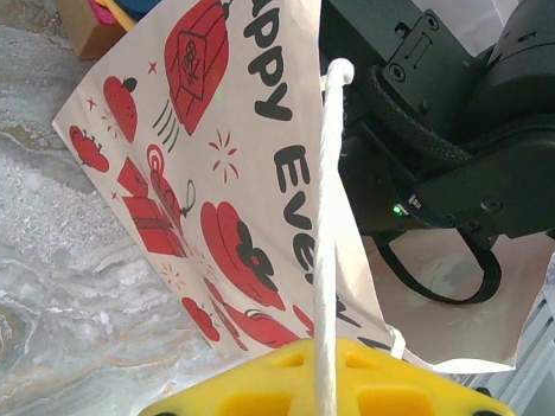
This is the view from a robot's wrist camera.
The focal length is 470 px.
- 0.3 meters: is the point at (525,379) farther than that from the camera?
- Yes
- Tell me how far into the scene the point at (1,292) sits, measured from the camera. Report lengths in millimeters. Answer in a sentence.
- The distance between the lens and the point at (1,292) is 308 millimeters.
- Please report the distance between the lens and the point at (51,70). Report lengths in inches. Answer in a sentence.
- The point at (51,70) has a depth from the camera of 13.8 inches.
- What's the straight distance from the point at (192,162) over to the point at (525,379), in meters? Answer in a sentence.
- From the point at (192,162) to the point at (525,379) it is 0.604 meters.
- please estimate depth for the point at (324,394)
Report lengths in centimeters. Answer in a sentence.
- The depth of the point at (324,394) is 6.6 centimeters.
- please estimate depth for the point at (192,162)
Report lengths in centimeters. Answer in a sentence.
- The point at (192,162) is at a depth of 19.8 centimeters.
